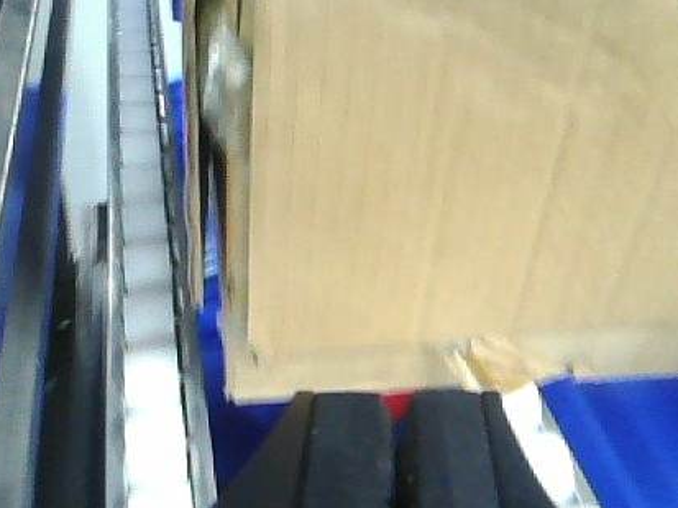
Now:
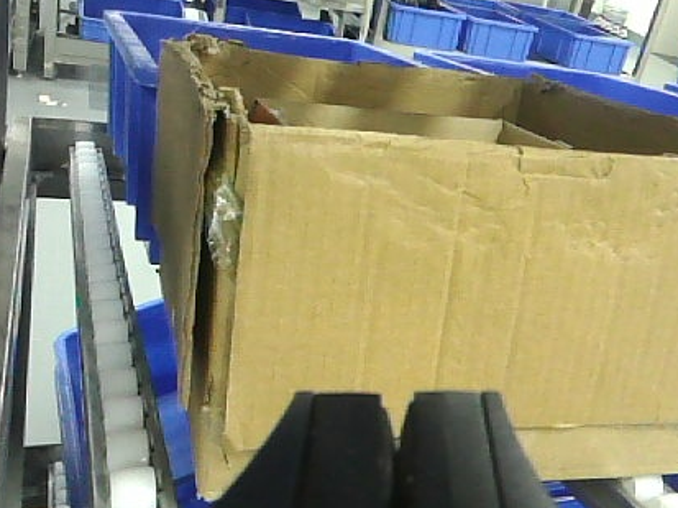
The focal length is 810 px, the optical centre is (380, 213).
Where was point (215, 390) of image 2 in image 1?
[236, 289]
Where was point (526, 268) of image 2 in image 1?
[670, 141]
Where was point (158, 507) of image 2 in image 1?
[177, 409]
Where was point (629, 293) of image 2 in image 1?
out of view
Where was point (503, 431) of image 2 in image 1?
on the gripper
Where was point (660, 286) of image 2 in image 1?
out of view
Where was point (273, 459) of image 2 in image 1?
on the gripper
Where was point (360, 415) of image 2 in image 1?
on the gripper
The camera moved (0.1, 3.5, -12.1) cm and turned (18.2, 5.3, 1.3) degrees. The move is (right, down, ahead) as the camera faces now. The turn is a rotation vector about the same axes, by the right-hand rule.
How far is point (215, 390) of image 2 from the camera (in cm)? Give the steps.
In image 1: (236, 289)
Lens distortion: small
With the camera's turn undone = (236, 289) rotated by (-18.2, -5.3, -1.3) degrees = (145, 576)
Shift in y = 576 - 390 = 186 px
Pixels from centre = 576 - 213 = 363 px
Depth = (focal length * move down - pixels from centre * move ahead) / shift = (810 * 3.5 - 363 * (-12.1)) / 186 = (2835 - (-4392.3)) / 186 = 7227.3 / 186 = 38.9 cm
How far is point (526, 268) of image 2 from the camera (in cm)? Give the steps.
In image 1: (670, 141)
Lens distortion: small
With the camera's turn undone = (670, 141) rotated by (-18.2, -5.3, -1.3) degrees = (594, 395)
Shift in y = 395 - 268 = 127 px
Pixels from centre = 395 - 213 = 182 px
Depth = (focal length * move down - pixels from centre * move ahead) / shift = (810 * 3.5 - 182 * (-12.1)) / 127 = (2835 - (-2202.2)) / 127 = 5037.2 / 127 = 39.7 cm
